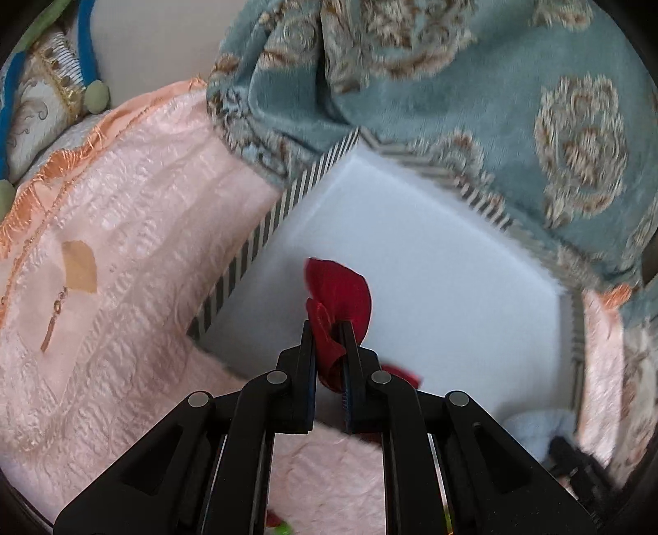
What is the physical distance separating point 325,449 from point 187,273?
5.30 inches

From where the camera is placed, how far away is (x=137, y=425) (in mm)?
94

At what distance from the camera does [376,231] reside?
20.1 centimetres

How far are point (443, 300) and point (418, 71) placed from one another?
229 mm

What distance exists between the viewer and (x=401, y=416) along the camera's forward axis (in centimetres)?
6.0

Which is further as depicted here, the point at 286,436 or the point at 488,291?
the point at 488,291

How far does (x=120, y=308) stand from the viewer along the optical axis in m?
0.124

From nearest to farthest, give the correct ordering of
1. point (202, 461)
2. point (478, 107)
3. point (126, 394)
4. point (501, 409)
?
point (202, 461) → point (126, 394) → point (501, 409) → point (478, 107)

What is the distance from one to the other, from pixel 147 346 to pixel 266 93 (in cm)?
24.2

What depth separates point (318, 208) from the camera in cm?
19.8

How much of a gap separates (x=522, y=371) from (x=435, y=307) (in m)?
0.117

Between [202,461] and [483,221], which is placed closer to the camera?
[202,461]

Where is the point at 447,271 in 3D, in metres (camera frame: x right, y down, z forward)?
(0.103, 0.002, 0.197)

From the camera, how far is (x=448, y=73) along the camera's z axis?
18.0cm

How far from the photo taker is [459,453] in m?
0.047

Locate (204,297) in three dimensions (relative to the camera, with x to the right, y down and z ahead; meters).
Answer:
(-0.076, 0.017, 0.146)

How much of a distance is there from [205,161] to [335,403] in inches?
9.13

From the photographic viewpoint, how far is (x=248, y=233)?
0.596ft

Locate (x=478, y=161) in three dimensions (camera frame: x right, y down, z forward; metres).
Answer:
(0.172, -0.121, 0.230)

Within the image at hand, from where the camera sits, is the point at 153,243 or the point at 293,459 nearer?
the point at 293,459

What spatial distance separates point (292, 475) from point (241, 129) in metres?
0.284

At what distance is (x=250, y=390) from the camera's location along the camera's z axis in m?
0.070

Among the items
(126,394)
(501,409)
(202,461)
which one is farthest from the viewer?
(501,409)
